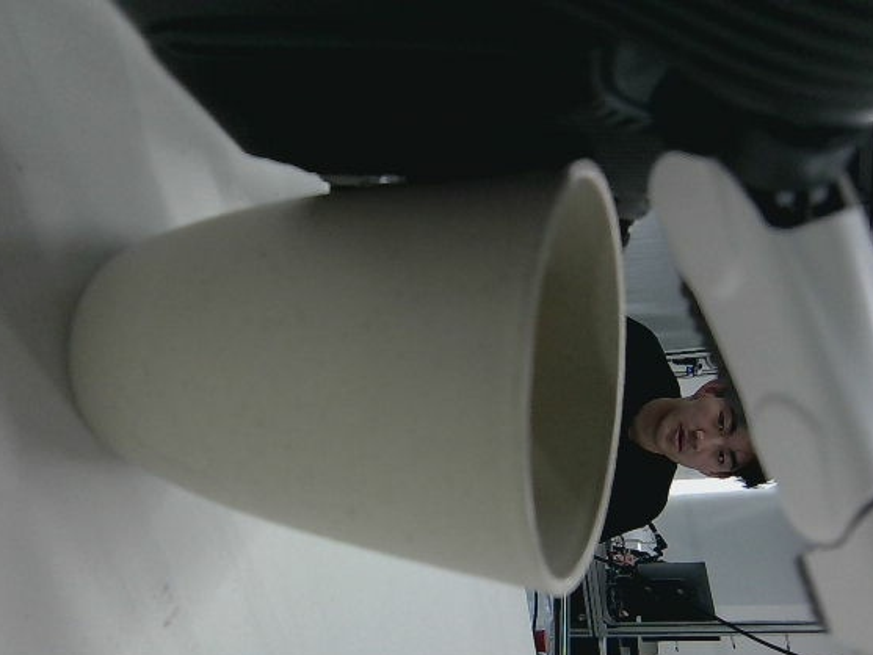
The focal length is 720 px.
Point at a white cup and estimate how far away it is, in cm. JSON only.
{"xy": [376, 369], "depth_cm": 10.5}
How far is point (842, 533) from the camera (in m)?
0.118
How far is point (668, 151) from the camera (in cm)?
8.9
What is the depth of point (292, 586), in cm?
24.4
